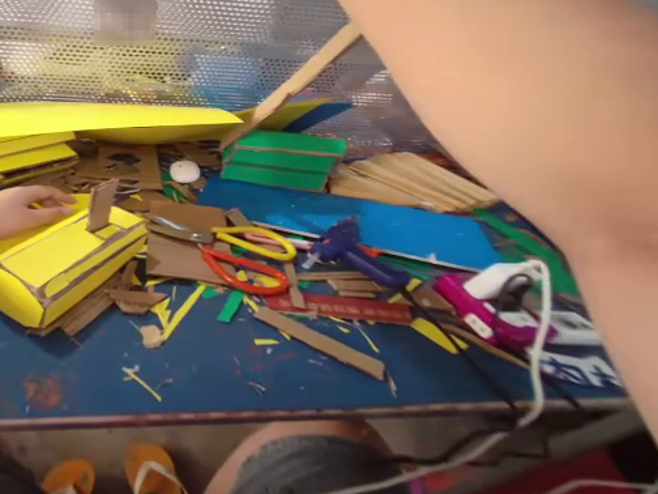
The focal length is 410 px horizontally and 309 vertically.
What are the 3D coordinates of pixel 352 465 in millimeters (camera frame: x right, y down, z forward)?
(8, 345, 662)

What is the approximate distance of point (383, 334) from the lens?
0.52m

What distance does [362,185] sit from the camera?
2.541ft

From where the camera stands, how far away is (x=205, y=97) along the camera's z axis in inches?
40.90

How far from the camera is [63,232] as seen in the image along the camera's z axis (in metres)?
0.35

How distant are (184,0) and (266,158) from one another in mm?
831

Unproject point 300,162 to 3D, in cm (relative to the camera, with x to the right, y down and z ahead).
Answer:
(-3.2, -16.6, 64.9)

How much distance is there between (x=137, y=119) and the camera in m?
0.48

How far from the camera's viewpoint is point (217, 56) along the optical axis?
1021 millimetres

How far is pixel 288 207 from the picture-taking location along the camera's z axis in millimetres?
650

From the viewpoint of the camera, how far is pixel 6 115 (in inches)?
16.14

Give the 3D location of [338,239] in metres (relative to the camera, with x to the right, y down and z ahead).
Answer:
(0.011, -0.014, 0.592)

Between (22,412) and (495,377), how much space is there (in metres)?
0.42

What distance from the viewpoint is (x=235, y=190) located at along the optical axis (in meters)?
0.65
